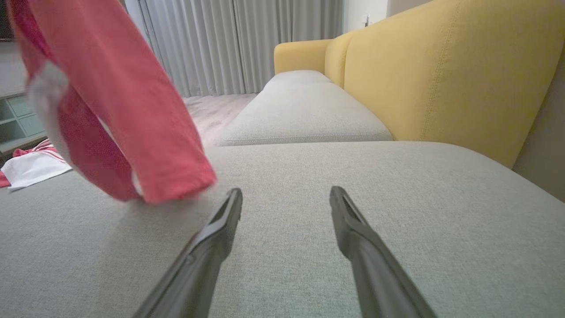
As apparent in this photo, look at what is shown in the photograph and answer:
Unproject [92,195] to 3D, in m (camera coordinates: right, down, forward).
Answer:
(-0.293, 0.030, 0.325)

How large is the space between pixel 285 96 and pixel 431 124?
64.3 centimetres

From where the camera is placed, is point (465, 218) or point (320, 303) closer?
point (320, 303)

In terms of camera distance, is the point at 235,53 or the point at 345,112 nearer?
the point at 345,112

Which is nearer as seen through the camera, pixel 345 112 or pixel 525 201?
pixel 525 201

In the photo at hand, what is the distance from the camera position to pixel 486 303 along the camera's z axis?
16.4 centimetres

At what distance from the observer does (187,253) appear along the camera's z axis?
0.071 meters

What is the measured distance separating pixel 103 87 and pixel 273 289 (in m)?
0.226

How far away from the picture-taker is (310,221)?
0.814 feet

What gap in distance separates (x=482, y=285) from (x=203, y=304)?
228 mm

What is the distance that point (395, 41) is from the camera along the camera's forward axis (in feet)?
2.233

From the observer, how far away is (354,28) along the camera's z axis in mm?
2432

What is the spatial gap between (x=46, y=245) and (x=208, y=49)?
3916 mm

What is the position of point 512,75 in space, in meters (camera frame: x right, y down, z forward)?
(0.526, -0.231, 0.468)

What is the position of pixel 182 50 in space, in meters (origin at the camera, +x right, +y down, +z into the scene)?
(-1.610, -2.028, 3.438)

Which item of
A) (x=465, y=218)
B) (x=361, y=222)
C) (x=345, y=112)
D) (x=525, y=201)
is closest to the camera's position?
(x=361, y=222)

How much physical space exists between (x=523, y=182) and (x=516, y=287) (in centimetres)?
22.6

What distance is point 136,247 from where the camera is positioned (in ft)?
0.761

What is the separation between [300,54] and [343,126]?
2.317m

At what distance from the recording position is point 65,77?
0.563ft

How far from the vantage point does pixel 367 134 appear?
62.8 cm

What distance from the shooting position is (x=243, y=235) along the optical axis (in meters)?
0.237

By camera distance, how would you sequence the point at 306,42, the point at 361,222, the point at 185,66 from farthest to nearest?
the point at 185,66 > the point at 306,42 > the point at 361,222
